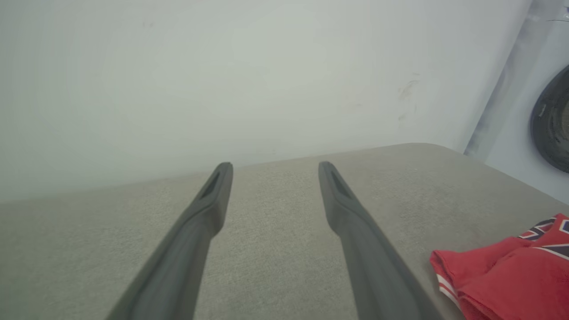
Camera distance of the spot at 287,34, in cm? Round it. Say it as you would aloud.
Fifty-two centimetres

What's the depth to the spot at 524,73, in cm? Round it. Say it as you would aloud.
Seventy-four centimetres

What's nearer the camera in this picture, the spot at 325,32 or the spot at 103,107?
The spot at 103,107

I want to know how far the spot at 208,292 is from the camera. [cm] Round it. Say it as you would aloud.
Twenty-one centimetres

